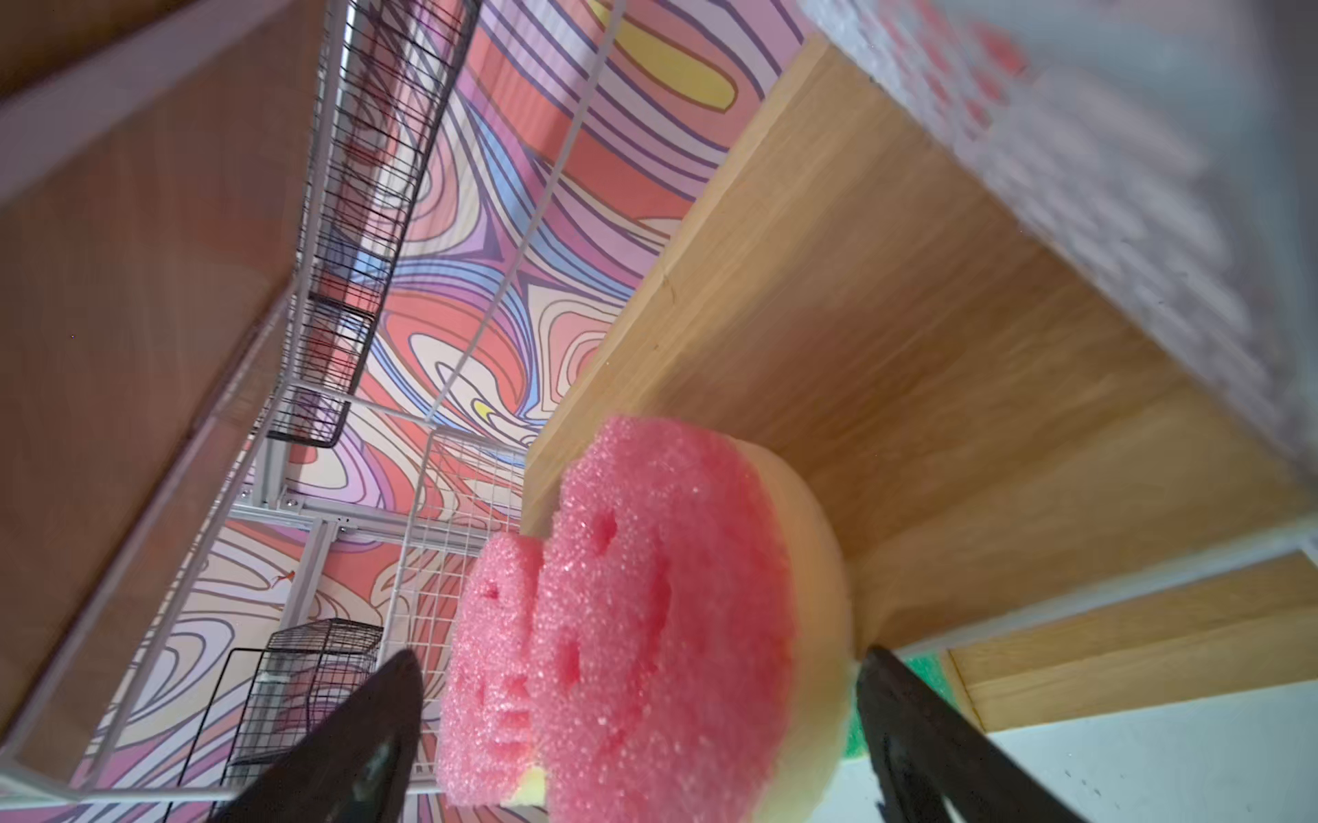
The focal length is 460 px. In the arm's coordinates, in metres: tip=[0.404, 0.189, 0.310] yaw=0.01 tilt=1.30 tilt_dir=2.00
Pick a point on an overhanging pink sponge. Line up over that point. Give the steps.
Overhanging pink sponge: pixel (662, 614)
Going straight down, the gripper lands at: (665, 676)
Offset right in the picture ~ 0.000 m
Offset up in the picture ~ 0.012 m
Picture right, in the arm's axes = (cos(yaw), sin(yaw)) = (cos(0.01), sin(0.01)) = (1.000, 0.010)
Picture up, in the arm's axes = (-sin(yaw), cos(yaw)) = (-0.010, 1.000)
Move = offset right * picture right + offset up * picture up = 0.000 * (1.000, 0.010) + 0.012 * (-0.010, 1.000) = (0.000, 0.012) m
Target = tip + move = (0.404, 0.189) + (0.000, 0.012) = (0.404, 0.201) m
Distance to move = sqrt(0.000**2 + 0.012**2) = 0.012 m
Lined up before the move (within 0.02 m)? 0.012 < 0.02, so yes
